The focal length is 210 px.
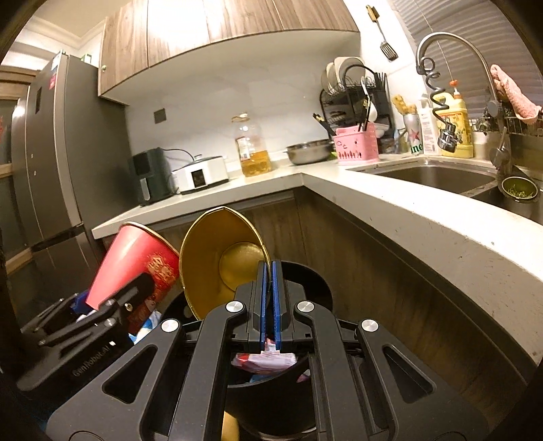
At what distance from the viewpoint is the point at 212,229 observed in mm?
136

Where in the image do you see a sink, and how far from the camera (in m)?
[438, 176], 0.509 m

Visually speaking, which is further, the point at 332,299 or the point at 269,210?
the point at 269,210

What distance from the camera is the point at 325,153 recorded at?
102.9 centimetres

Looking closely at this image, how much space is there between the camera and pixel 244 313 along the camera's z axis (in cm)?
7.8

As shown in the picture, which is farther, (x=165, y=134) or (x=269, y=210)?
(x=165, y=134)

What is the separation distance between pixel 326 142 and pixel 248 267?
101.6 centimetres

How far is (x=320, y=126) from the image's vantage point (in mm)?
1217

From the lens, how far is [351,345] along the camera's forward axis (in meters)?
0.064

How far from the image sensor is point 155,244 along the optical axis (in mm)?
151

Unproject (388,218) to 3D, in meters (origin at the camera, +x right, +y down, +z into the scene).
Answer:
(0.143, 0.003, 0.219)

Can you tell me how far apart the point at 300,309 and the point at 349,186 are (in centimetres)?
29.1

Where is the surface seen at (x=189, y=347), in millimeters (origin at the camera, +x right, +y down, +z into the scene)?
(-31, 52, 65)

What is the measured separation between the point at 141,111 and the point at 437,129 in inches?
65.09

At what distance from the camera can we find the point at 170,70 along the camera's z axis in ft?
2.786

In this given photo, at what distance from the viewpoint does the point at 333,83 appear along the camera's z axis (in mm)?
889

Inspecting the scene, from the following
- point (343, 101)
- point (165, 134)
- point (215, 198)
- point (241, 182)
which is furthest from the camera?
point (165, 134)

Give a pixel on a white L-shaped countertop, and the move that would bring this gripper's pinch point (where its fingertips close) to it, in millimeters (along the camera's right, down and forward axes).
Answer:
[390, 210], offset (140, -42, 81)

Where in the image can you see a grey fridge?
(51,163)

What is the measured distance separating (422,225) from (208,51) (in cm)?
116.6
